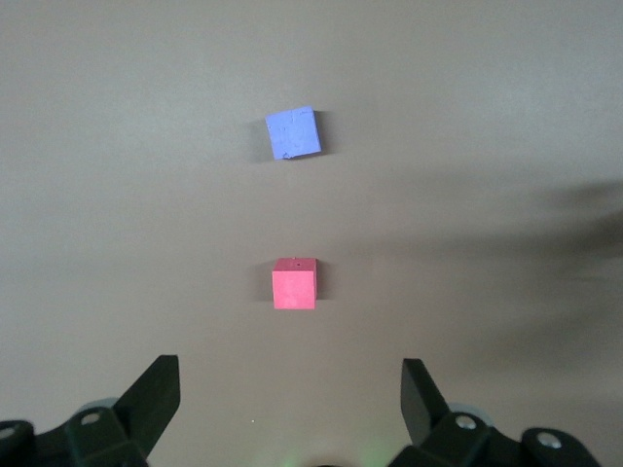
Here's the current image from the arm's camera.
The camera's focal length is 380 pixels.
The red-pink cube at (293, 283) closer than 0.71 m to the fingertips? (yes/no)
yes
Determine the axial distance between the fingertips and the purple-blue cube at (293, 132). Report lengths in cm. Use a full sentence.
Along where the gripper points, the separation between its tips and the purple-blue cube at (293, 132) is 34.5 cm.
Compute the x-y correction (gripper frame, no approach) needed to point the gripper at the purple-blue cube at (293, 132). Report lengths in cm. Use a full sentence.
Aligning the claw with the purple-blue cube at (293, 132) in the gripper's frame takes 1.8 cm left and 17.0 cm up.
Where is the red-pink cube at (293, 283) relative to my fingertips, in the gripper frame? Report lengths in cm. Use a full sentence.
The hand-frame displacement from the fingertips to the red-pink cube at (293, 283) is 2.1 cm left, 3.7 cm down and 37.7 cm forward.
